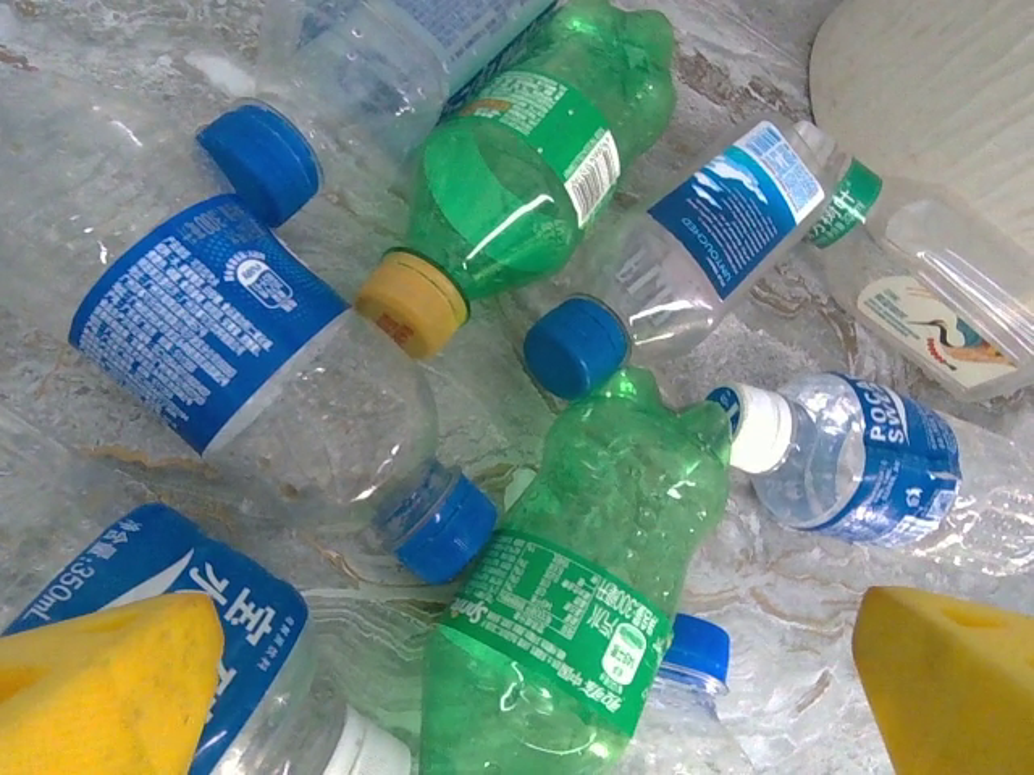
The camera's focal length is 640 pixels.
To push the blue label located at [205, 305] off the farther of the photo's left and right edges, which side of it do I poke, left or right?
=> left
If you counted objects on each side of the photo's vertical midline, which side's count, left or right, would leave out the blue label located at [205, 305]?
=> right
